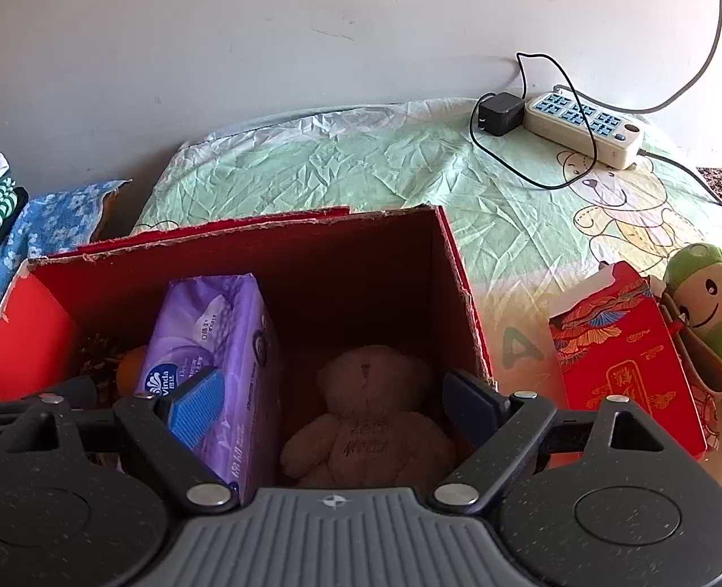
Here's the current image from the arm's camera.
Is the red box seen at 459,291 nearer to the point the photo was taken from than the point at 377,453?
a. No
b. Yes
b. Yes
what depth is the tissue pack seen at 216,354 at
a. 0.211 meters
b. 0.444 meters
a. 0.211 meters
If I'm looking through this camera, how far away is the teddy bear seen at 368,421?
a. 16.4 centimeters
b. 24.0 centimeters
b. 24.0 centimeters
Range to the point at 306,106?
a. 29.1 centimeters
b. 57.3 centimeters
b. 57.3 centimeters
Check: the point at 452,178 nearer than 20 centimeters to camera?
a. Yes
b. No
b. No
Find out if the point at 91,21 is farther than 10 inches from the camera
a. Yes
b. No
a. Yes
